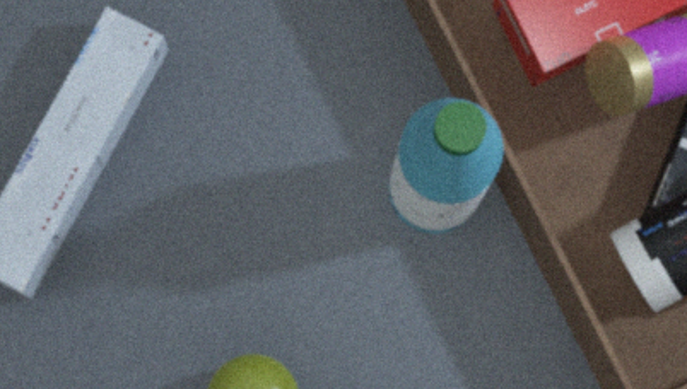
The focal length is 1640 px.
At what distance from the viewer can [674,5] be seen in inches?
42.73

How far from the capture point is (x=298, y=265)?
1.133 meters

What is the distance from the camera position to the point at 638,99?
1.053 metres

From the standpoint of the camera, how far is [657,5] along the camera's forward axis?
1085 mm

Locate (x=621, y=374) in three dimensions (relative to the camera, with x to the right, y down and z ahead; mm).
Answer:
(177, 115, 1050)

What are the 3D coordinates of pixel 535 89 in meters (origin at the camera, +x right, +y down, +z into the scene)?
(0.134, -0.073, 1.157)

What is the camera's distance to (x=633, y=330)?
1128 mm

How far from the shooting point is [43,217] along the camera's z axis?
1095 mm

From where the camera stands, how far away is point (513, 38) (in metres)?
1.131

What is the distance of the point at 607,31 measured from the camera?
3.557 feet

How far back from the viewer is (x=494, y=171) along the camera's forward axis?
100.8cm
